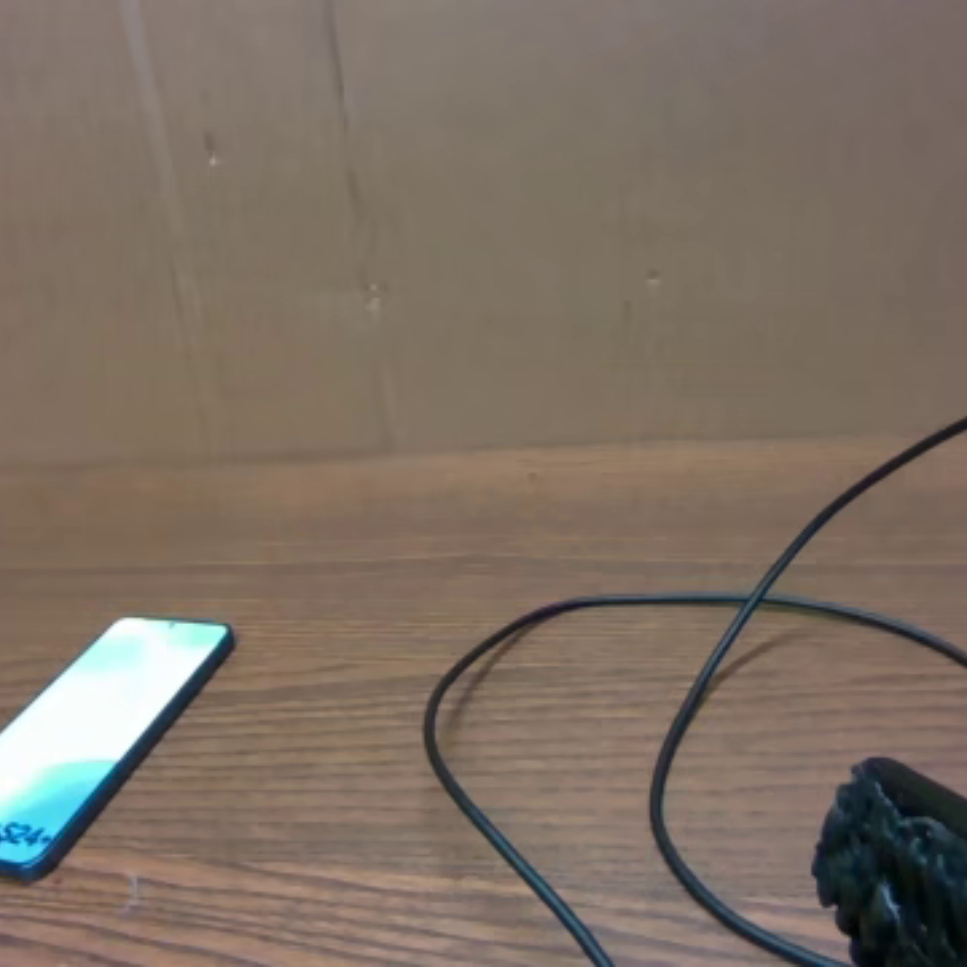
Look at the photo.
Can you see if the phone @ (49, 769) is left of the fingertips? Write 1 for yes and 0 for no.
1
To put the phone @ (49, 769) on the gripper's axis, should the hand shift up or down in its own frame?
Down.
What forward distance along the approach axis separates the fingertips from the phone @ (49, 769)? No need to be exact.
Approx. 22 cm.
